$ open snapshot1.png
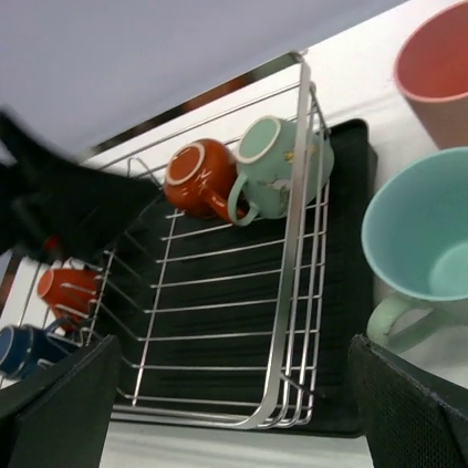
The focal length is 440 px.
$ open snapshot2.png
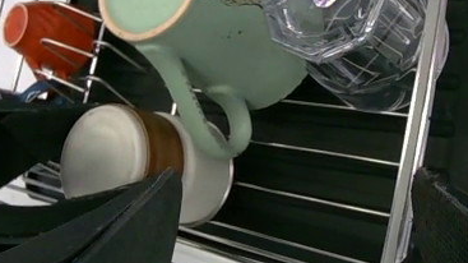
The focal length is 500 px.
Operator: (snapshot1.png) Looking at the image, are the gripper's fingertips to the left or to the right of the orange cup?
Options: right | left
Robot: left
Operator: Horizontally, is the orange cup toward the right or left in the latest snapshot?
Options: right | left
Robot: left
